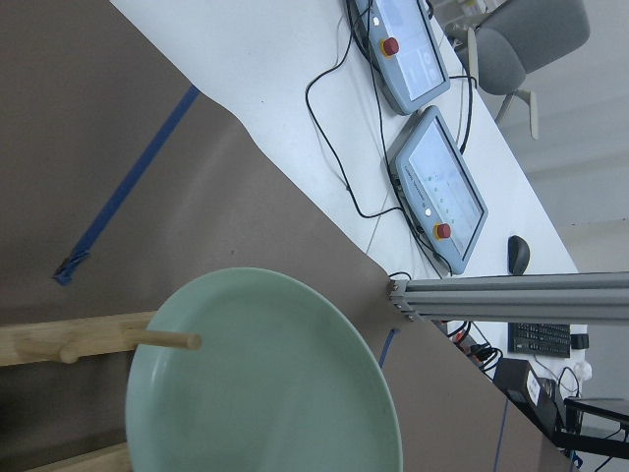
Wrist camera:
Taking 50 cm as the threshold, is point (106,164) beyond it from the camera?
No.
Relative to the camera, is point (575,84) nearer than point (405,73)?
No.
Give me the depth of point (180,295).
About 28.0 cm.
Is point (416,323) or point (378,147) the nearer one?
Point (416,323).
